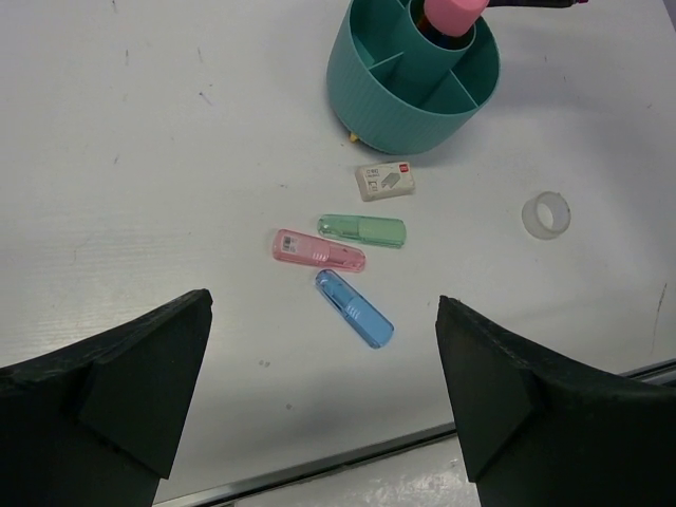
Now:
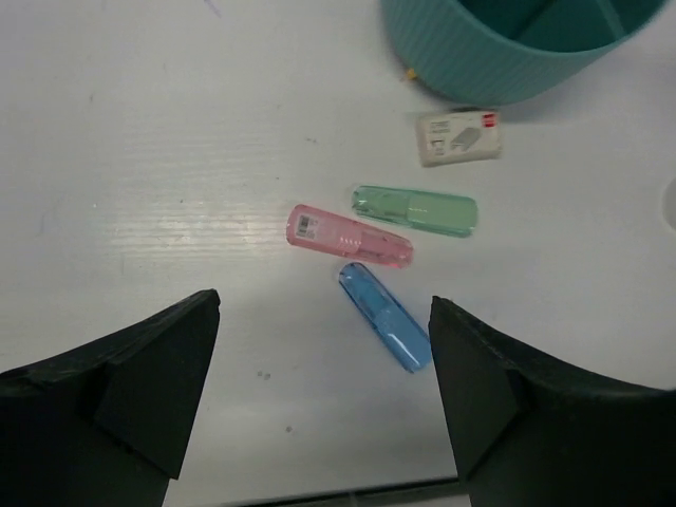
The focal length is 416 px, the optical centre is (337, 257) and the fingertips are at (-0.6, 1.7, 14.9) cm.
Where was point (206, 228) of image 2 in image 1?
[209, 251]
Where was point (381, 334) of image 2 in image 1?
[350, 320]
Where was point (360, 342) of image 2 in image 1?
[335, 330]
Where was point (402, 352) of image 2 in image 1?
[368, 331]
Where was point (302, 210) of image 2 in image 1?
[284, 233]
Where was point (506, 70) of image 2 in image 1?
[416, 128]
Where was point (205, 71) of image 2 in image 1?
[203, 141]
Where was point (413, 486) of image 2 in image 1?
[392, 450]
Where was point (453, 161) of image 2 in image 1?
[383, 196]
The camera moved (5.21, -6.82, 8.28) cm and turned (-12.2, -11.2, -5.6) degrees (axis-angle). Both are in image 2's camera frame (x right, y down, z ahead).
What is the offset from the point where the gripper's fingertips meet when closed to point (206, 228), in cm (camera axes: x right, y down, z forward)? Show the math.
In image 1: (209, 251)
Lens distortion: small
With the camera's turn undone = (209, 251) rotated by (12.2, 11.2, 5.6) degrees = (297, 154)
Shift in x = 297 − 206 = 91 px
Pixels from centre = 297 − 337 = -40 px
Depth = (focal length × move right − pixels from centre × move ahead) / shift = (416 × 5.21 − (-40) × 8.28) / 91 = (2167.36 − (-331.2)) / 91 = 2498.56 / 91 = 27.5 cm
Right of the camera = (x − centre x) × depth / focal length = (206 − 337) × 27.5 / 416 = -8.7 cm
Down from the camera = (y − centre y) × depth / focal length = (228 − 257) × 27.5 / 416 = -1.9 cm
Offset = (right, down, depth) − fingertips = (-8.7, -1.9, 27.5) − (-0.6, 1.7, 14.9) = (-8.1, -3.6, 12.6) cm
Would the fingertips close on that exact spot? no
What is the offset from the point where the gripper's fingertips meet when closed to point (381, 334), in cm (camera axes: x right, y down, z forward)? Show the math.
In image 1: (350, 320)
Lens distortion: small
With the camera's turn undone = (350, 320) rotated by (12.2, 11.2, 5.6) degrees = (431, 236)
Shift in y = 236 − 334 = -98 px
Pixels from centre = 236 − 257 = -21 px
Depth = (focal length × move down − pixels from centre × move ahead) / shift = (416 × (-6.82) − (-21) × 8.28) / (-98) = (-2837.12 − (-173.88)) / (-98) = -2663.24 / (-98) = 27.2 cm
Right of the camera = (x − centre x) × depth / focal length = (381 − 337) × 27.2 / 416 = 2.9 cm
Down from the camera = (y − centre y) × depth / focal length = (334 − 257) × 27.2 / 416 = 5.0 cm
Offset = (right, down, depth) − fingertips = (2.9, 5.0, 27.2) − (-0.6, 1.7, 14.9) = (3.5, 3.3, 12.3) cm
Would the fingertips close on that exact spot? no
